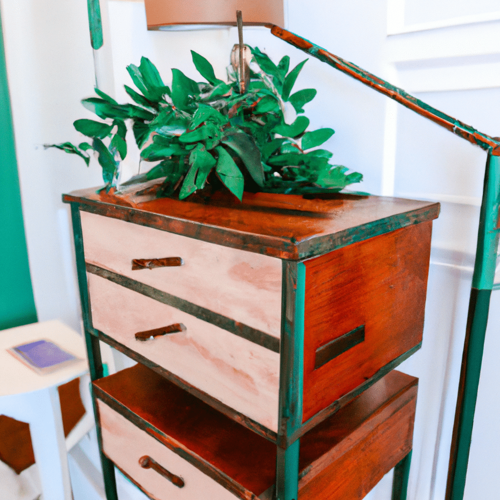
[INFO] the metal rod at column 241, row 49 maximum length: 12.0 centimetres.
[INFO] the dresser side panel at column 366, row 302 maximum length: 31.5 centimetres.
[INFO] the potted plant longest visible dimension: 48.4 centimetres.
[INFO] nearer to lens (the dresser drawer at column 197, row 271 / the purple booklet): The dresser drawer.
